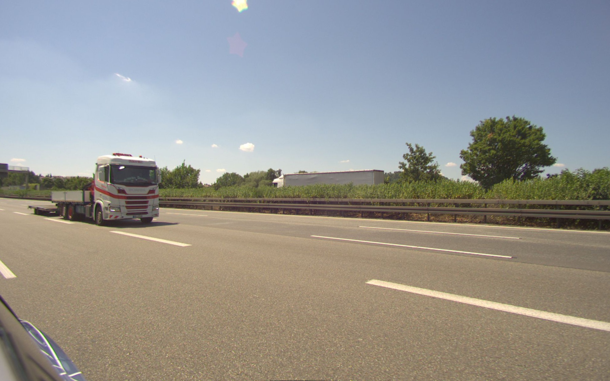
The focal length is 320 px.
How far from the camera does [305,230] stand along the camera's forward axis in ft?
45.2

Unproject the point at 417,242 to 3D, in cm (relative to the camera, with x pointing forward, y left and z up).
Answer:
(991, -368, -161)

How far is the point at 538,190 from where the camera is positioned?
14195 millimetres

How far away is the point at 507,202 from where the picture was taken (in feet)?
46.8

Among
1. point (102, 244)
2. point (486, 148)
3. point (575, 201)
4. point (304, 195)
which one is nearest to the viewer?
point (102, 244)

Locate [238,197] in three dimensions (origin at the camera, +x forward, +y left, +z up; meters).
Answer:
(27.42, 5.35, -0.69)

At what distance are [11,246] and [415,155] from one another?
4011 centimetres

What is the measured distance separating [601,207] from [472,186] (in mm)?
5305

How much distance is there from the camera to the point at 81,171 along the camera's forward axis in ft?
57.8

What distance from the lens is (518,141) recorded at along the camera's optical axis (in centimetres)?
3078

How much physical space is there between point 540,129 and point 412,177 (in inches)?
545

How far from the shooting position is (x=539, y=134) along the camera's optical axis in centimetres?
3302

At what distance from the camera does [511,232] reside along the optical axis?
12.1 meters

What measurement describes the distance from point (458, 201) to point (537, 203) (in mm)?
3114

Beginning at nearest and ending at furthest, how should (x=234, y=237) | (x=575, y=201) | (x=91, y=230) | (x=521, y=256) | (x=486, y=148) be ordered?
1. (x=521, y=256)
2. (x=234, y=237)
3. (x=575, y=201)
4. (x=91, y=230)
5. (x=486, y=148)

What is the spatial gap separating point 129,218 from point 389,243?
1512cm

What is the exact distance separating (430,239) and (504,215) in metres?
6.12

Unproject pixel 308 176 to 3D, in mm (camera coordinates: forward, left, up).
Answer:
(41402, -1094, 1604)

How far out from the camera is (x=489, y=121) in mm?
37026

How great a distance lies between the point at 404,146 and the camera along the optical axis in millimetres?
41724

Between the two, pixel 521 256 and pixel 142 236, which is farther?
pixel 142 236

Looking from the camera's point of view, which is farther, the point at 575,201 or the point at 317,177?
the point at 317,177

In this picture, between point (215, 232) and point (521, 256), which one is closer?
point (521, 256)
